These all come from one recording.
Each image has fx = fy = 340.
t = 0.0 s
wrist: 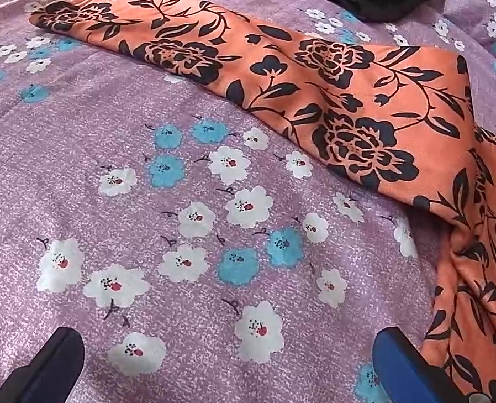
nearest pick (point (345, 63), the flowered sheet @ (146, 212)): The flowered sheet @ (146, 212).
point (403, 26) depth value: 39.7 cm.
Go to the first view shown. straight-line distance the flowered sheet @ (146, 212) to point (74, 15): 24.0 cm.
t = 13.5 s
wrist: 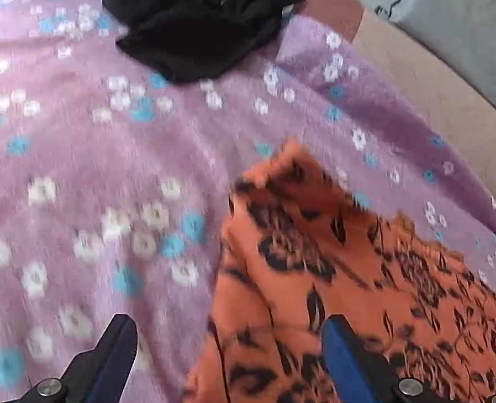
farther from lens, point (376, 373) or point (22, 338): Point (22, 338).
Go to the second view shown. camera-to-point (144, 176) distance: 27.1 cm.
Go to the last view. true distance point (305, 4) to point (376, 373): 58.5 cm.
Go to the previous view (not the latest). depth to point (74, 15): 25.7 cm.
